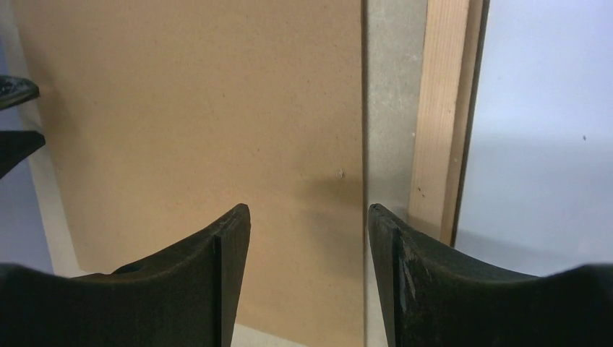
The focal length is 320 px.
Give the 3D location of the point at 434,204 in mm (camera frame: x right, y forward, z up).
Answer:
(54, 139, -11)

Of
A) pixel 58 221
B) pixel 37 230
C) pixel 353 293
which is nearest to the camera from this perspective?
pixel 353 293

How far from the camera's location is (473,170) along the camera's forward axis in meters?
0.14

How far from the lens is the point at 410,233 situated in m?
0.10

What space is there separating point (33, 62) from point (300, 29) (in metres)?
0.27

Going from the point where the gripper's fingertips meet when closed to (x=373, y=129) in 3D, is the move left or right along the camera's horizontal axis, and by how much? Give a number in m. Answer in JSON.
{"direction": "right", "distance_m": 0.032}

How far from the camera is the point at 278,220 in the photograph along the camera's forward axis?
19.7 cm

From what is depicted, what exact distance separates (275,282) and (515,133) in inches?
6.38

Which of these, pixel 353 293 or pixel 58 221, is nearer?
pixel 353 293

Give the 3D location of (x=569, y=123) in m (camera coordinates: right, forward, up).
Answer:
(0.102, 0.123, 0.022)

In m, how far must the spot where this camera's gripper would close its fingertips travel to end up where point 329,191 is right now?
0.03

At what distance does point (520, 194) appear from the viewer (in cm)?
13.6

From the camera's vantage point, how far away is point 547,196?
13.2 centimetres

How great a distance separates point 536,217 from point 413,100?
0.07 m

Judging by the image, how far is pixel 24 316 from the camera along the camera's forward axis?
37mm

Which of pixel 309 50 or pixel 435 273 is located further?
pixel 309 50

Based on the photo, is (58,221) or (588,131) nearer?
(588,131)

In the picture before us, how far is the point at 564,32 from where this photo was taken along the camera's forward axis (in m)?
0.12

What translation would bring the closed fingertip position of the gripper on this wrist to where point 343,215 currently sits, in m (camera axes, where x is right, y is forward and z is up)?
(0.019, 0.026, -0.005)

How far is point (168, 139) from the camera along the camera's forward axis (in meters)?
0.22

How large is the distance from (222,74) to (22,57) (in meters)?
0.23

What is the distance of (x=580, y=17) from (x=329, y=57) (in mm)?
100

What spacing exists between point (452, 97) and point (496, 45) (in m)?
0.03

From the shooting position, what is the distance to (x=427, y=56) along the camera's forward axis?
0.419ft

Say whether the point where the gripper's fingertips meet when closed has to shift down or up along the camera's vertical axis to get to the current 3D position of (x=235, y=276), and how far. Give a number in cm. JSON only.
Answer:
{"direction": "down", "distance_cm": 2.2}

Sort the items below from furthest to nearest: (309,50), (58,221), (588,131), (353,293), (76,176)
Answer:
(58,221)
(76,176)
(353,293)
(309,50)
(588,131)

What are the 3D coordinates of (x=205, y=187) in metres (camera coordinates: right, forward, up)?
(-0.074, 0.217, -0.006)
